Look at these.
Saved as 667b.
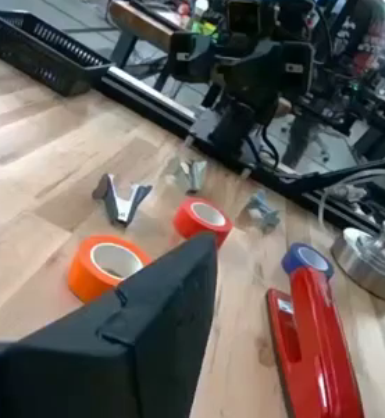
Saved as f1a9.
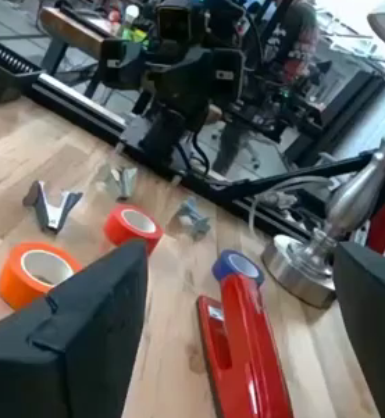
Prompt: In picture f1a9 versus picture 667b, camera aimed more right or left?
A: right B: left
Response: A: right

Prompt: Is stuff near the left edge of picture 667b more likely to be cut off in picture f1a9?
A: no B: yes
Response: B: yes

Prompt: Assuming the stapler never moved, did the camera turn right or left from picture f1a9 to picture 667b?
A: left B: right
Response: A: left

